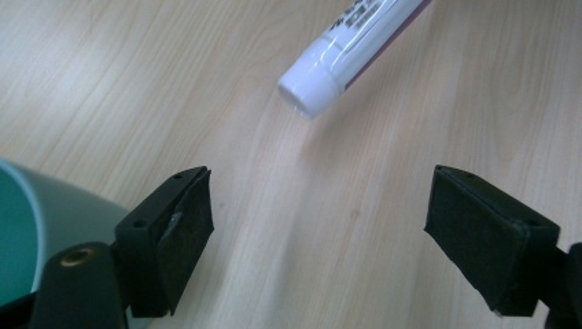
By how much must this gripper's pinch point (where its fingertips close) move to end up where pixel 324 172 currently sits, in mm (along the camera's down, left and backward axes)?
(-3, -12, -83)

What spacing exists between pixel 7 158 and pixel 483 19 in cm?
37.1

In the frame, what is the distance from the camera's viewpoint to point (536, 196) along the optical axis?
17.9cm

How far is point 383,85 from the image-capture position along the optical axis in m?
0.212

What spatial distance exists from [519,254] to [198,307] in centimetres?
16.7

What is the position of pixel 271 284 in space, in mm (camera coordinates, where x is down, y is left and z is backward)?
(71, 12, -177)

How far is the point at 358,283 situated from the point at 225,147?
12.3 centimetres

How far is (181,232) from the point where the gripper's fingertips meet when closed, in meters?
0.054

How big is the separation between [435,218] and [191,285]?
0.148 meters

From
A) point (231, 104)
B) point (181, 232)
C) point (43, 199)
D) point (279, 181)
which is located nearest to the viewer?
point (181, 232)

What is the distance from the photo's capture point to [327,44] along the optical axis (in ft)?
0.490

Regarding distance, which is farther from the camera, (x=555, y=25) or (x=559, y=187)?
(x=555, y=25)

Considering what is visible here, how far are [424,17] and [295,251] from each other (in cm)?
20.0

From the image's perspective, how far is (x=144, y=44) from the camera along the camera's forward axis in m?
0.244

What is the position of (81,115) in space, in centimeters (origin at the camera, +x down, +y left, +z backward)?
(-3.8, 16.1, -22.7)

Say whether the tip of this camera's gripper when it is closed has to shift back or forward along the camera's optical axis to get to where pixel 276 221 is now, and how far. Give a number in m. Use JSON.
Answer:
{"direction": "forward", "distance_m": 0.075}

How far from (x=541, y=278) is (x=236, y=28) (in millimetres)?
243

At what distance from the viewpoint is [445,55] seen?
0.216 meters

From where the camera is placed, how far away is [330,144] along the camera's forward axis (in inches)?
7.95

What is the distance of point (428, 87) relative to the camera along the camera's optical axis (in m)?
0.209

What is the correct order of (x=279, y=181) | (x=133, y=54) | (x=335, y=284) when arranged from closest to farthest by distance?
(x=335, y=284) → (x=279, y=181) → (x=133, y=54)

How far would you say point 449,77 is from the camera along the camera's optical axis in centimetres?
21.0

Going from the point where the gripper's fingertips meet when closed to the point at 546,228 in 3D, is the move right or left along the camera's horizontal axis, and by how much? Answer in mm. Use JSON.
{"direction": "right", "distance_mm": 44}

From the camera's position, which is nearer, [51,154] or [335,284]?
[335,284]

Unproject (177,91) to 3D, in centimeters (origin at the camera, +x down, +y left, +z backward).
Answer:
(-5.6, 8.6, -22.6)

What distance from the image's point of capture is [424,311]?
6.51 inches
